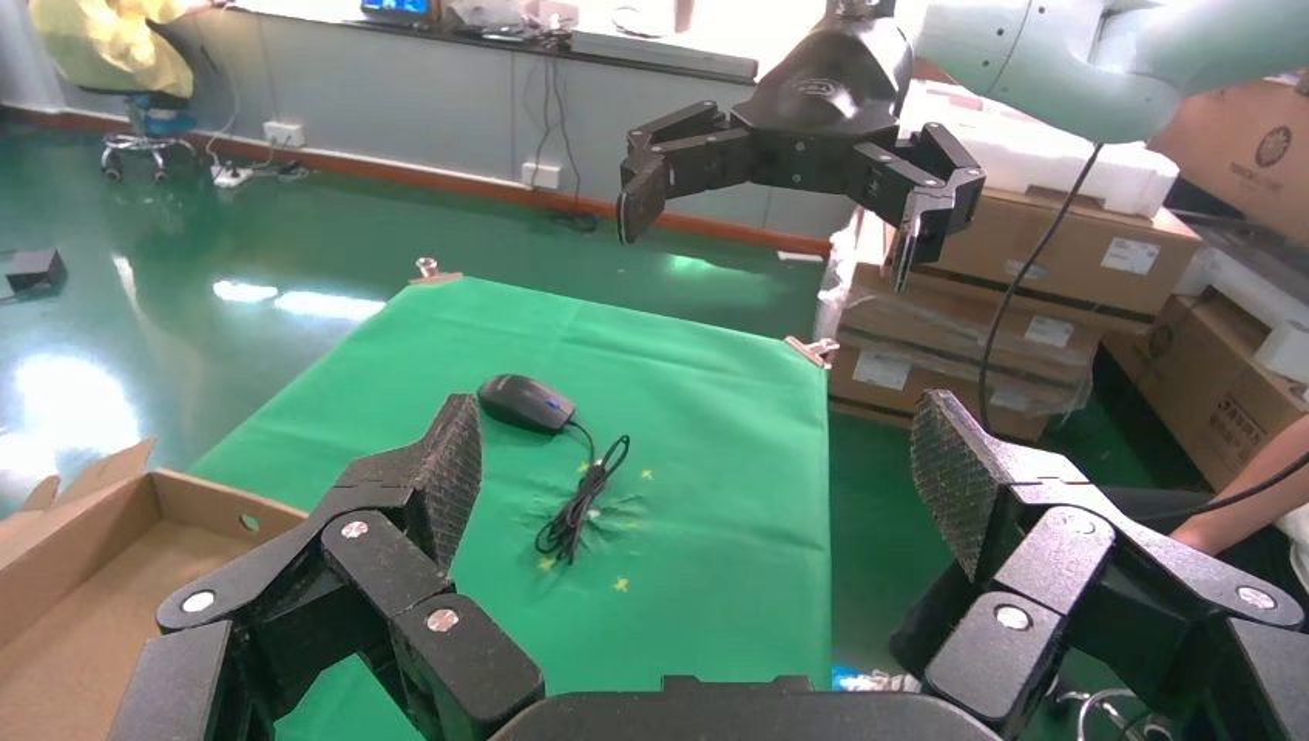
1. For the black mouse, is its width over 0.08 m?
no
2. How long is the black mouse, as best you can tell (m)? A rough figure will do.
0.10 m
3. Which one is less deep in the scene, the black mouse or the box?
the box
